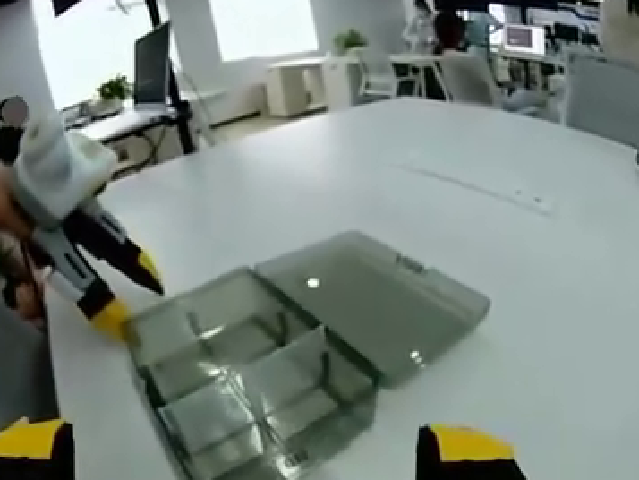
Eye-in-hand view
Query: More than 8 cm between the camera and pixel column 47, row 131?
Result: yep
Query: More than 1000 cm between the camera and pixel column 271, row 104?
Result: nope
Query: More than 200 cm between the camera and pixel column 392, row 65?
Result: yep
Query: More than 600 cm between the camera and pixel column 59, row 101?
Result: nope
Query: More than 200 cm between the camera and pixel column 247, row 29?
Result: yep
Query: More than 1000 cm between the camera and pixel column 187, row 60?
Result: nope
